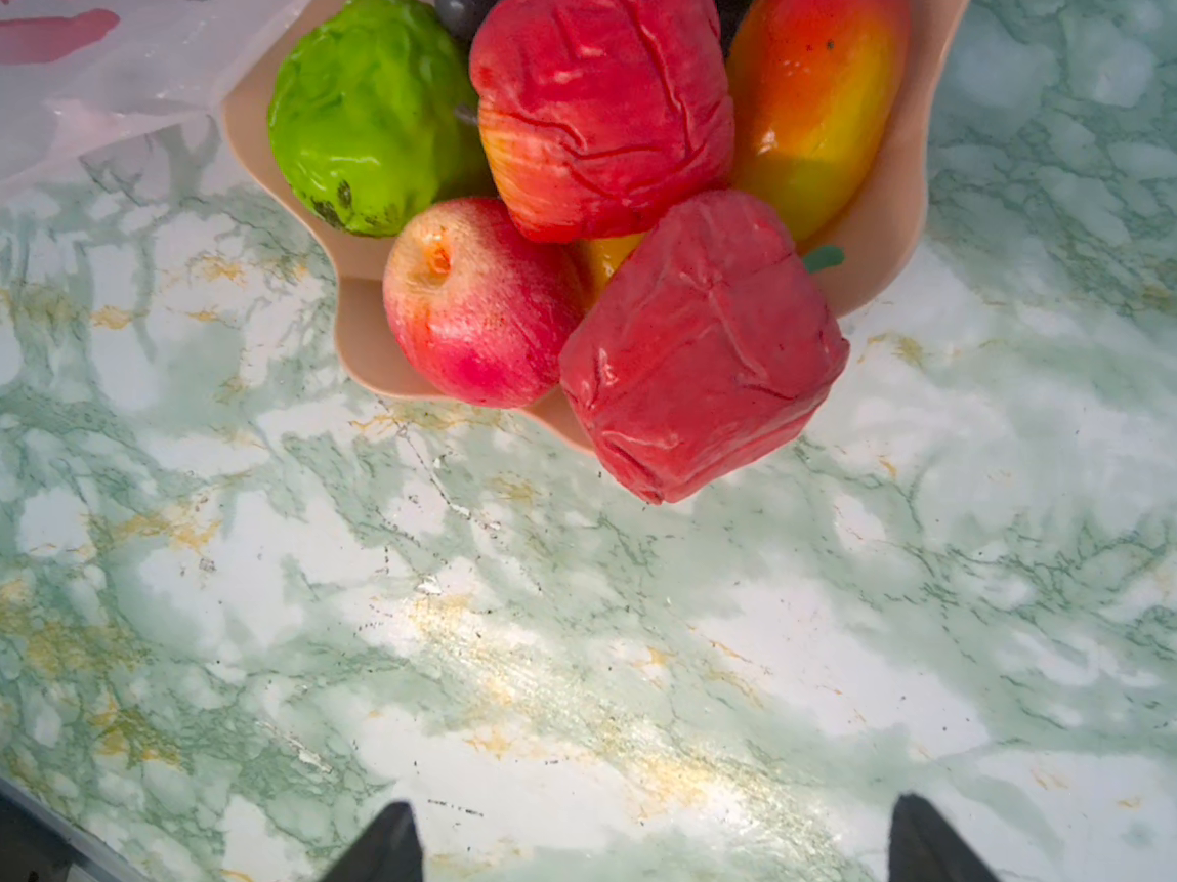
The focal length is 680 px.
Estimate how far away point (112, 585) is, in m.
0.35
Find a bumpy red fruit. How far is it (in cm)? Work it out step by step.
Position in the image: (599, 71)
Edges: (481, 105), (723, 66)
Apparent size = √((723 − 481)² + (105 − 66)²) = 245 px
Actual size ≈ 5.9 cm
Distance = focal length × actual size ÷ apparent size = 680 × 5.9 ÷ 245 = 16.4 cm
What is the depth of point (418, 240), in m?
0.20
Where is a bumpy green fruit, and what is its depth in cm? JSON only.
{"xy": [374, 135], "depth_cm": 20.3}
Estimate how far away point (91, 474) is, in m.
0.35
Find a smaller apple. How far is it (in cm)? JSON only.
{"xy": [484, 293], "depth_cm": 19.5}
